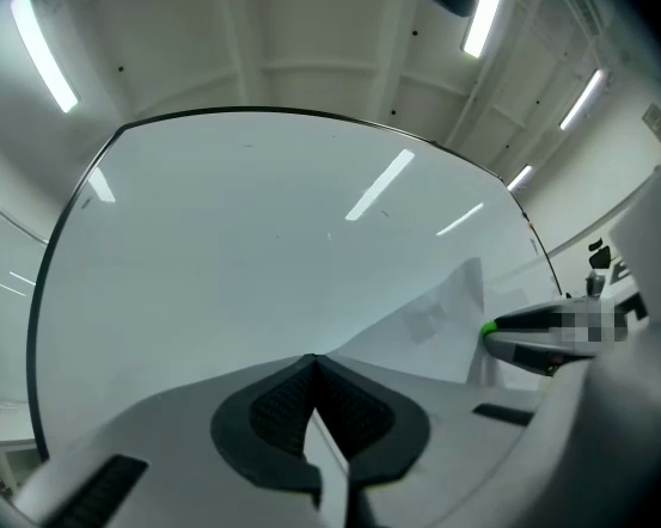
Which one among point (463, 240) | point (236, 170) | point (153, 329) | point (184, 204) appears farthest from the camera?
point (463, 240)

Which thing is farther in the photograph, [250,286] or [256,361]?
[250,286]

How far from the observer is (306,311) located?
0.138 m

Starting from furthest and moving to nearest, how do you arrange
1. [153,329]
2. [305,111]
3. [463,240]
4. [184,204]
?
[305,111] → [463,240] → [184,204] → [153,329]

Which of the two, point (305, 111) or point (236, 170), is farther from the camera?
point (305, 111)

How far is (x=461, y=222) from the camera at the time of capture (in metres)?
0.265

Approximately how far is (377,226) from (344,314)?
108mm

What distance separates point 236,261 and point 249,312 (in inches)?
1.79

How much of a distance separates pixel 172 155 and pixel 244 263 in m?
0.203

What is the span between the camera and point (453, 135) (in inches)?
94.50

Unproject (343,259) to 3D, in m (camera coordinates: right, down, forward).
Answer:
(0.012, -0.004, 0.168)

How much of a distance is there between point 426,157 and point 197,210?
17.36 inches

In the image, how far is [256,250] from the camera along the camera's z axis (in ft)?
0.486

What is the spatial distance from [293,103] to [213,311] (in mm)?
2797

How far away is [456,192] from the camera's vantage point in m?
0.312

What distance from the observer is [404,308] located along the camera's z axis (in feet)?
0.534

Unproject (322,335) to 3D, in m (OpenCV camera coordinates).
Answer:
(-0.006, 0.055, 0.133)

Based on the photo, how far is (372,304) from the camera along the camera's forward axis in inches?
6.15

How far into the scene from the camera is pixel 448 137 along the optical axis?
252.9cm

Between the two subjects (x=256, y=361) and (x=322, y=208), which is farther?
(x=322, y=208)

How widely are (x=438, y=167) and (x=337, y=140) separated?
0.234 m

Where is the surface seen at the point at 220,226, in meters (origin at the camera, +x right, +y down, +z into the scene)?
(-0.101, -0.036, 0.148)

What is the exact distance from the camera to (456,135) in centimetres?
238.3
